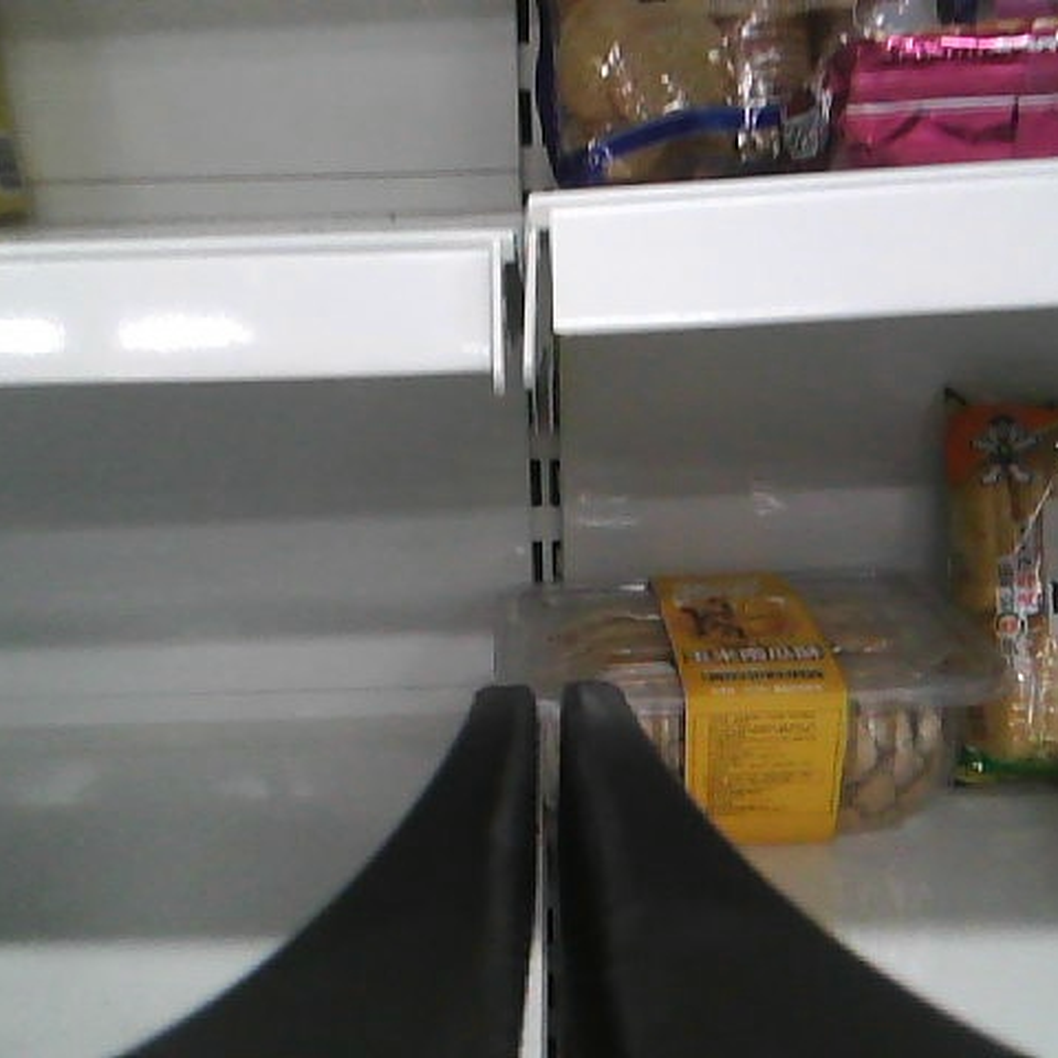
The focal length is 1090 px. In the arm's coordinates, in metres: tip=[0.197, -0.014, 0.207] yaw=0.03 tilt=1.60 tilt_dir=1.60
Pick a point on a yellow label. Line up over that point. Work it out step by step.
Yellow label: pixel (759, 673)
Where the gripper would land: below the image
Offset right in the image ≈ 0.098 m
Offset up in the image ≈ 0.337 m
Image right, in the arm's axes = (cos(yaw), sin(yaw)) = (cos(0.03), sin(0.03)) = (1.000, 0.030)
Image up, in the arm's axes = (-sin(yaw), cos(yaw)) = (-0.030, 1.000)
Move = offset right · image right + offset up · image up = 0.098 · (1.000, 0.030) + 0.337 · (-0.030, 1.000) = (0.088, 0.340) m
New position = tip + move = (0.197, -0.014) + (0.088, 0.340) = (0.285, 0.326) m
Length of the move = √(0.088² + 0.340²) = 0.351 m
Lined up already (within 0.02 m)? 0.351 ≥ 0.02, so no
